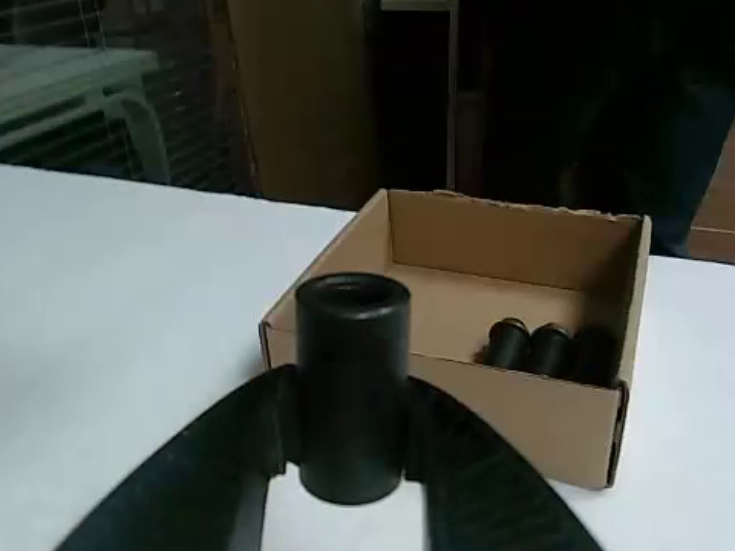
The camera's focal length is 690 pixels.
The distance from the camera to pixel (146, 271) is 446 millimeters.
A string stretched from pixel (277, 423) to pixel (204, 233) would measure 384 millimeters.
A string stretched from pixel (88, 0) to pixel (734, 245) would measure 1108 millimeters.
Measured in 3D, the distance from pixel (452, 424) to pixel (464, 161) is 1068 millimeters.
Of pixel (452, 424) and pixel (88, 0), the more remote from the camera is pixel (88, 0).
The camera is separated from pixel (734, 245) by 1079 millimeters.
Checking pixel (204, 233) against pixel (277, 423), the farther from the camera turns out to be pixel (204, 233).
